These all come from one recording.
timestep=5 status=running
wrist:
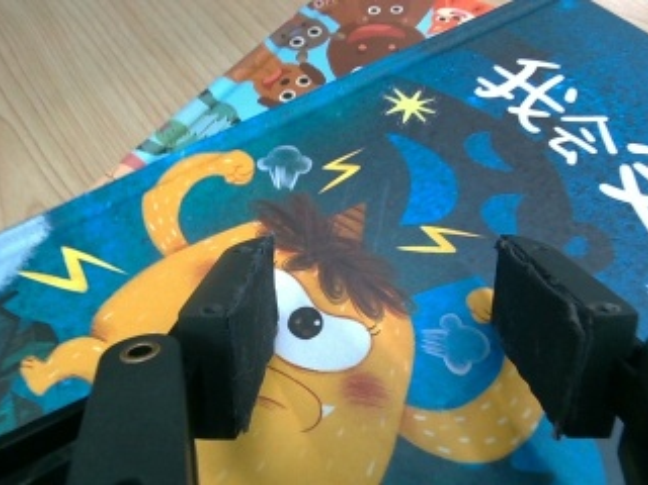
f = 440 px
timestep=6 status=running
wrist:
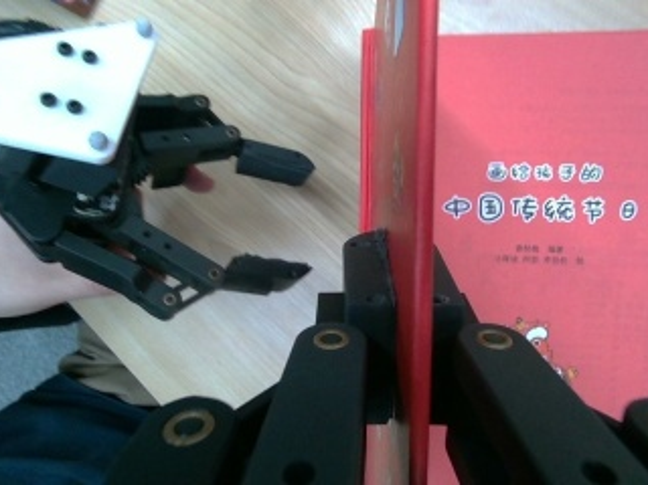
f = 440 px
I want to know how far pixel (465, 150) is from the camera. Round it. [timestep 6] 9 inches
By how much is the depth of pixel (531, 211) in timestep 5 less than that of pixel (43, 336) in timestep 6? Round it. 51 inches
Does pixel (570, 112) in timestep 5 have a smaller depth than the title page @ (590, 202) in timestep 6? Yes
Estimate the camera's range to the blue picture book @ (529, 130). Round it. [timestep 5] 5 inches
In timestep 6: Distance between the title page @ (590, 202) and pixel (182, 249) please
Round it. 8 inches
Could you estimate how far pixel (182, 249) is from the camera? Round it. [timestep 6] 8 inches
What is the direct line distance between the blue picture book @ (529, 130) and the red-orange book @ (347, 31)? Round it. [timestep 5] 4 inches
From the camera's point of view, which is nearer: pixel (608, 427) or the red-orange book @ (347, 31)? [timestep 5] Pixel (608, 427)
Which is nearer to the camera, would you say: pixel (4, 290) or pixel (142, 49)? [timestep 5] Pixel (4, 290)
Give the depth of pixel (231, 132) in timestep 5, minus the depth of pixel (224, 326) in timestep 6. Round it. -7 inches
